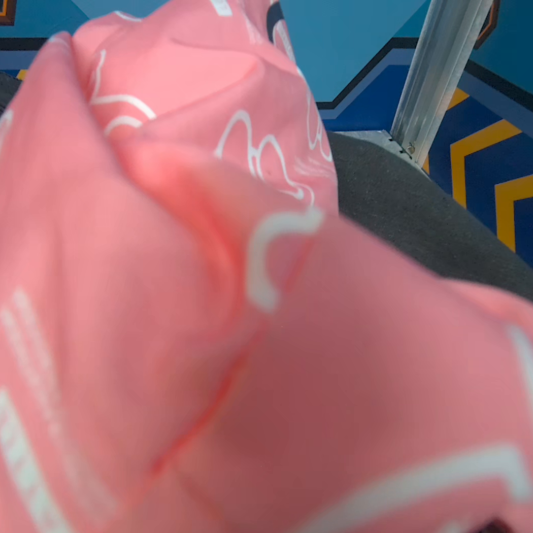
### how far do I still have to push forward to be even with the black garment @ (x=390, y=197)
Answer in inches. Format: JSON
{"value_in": 5.5}

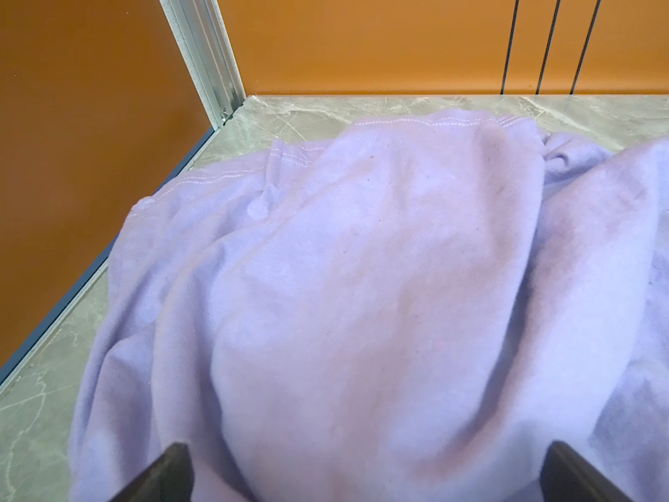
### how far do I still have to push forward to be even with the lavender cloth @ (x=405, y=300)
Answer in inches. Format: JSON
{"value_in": 2.8}

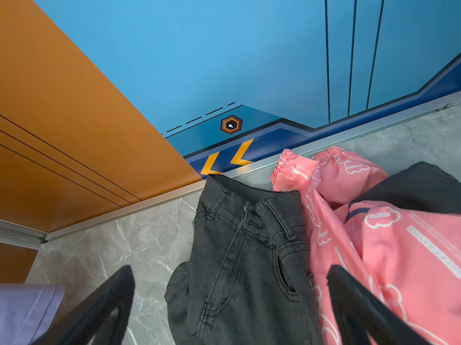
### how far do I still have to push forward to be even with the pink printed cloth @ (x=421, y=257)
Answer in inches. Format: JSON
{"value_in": 1.9}

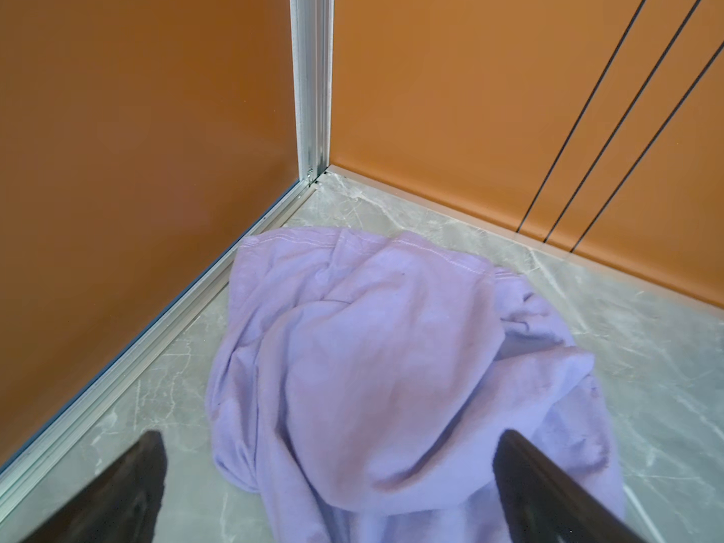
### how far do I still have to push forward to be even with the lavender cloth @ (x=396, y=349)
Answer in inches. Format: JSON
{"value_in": 7.2}

